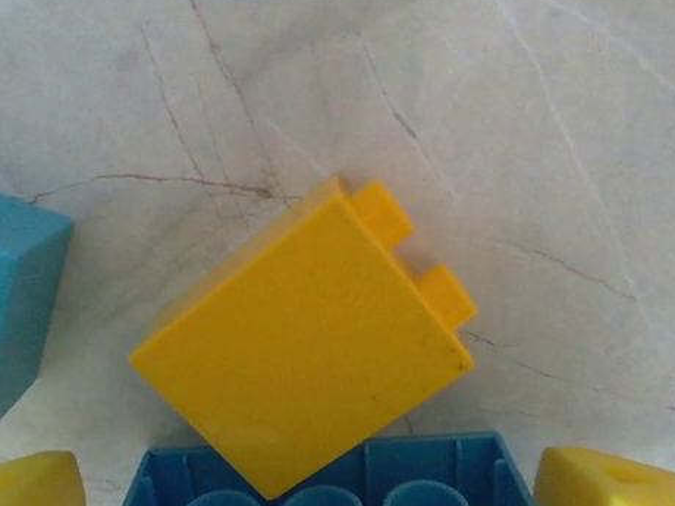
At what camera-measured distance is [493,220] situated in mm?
91

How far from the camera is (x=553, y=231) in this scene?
92 millimetres

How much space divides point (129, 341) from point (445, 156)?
0.059 metres

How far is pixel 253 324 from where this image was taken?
0.257 feet

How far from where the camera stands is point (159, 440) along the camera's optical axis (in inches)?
3.97

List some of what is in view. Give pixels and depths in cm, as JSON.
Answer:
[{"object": "yellow-orange plastic brick", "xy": [305, 333], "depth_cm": 7.9}, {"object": "marbled bench", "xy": [539, 85], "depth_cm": 8.5}]

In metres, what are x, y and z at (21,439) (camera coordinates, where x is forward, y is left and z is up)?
(0.100, 0.058, -0.034)

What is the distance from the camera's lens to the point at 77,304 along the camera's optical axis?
3.65 inches

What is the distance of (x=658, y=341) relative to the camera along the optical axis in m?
0.099

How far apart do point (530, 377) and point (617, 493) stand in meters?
0.027

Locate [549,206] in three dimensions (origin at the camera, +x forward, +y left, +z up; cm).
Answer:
(9.1, -3.2, 0.7)

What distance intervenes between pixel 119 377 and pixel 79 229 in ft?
0.088

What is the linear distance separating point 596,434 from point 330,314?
5.8cm

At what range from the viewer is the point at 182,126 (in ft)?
0.279

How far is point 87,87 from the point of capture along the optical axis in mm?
83

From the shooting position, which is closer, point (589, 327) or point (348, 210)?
point (348, 210)

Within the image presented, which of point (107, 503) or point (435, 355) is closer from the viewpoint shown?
point (435, 355)
